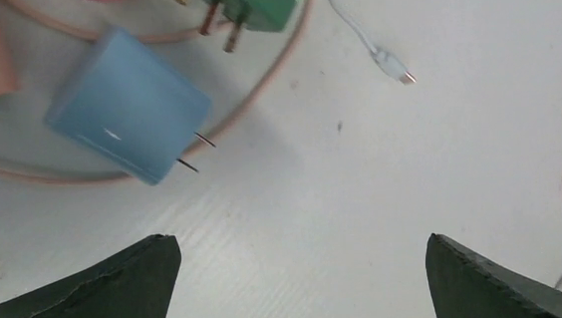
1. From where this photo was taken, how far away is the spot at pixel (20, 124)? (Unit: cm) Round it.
16 cm
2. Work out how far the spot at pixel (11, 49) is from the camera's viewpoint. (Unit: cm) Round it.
16 cm
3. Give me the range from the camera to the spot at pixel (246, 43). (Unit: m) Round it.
0.20 m
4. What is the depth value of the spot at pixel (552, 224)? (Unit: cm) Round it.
36 cm
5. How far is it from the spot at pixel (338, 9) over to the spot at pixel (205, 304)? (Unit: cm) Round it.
16 cm
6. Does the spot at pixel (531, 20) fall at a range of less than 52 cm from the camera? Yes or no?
yes
